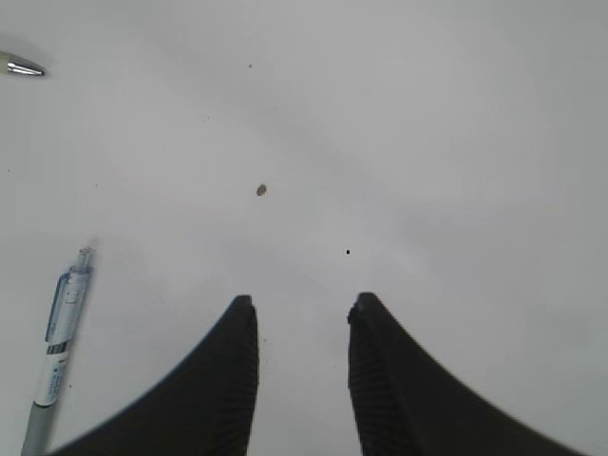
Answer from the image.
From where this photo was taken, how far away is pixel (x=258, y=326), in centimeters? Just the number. 28.4
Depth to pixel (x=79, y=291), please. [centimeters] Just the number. 26.8
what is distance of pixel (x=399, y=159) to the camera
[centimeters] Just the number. 27.4
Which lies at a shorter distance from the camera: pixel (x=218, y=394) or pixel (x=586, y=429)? pixel (x=218, y=394)
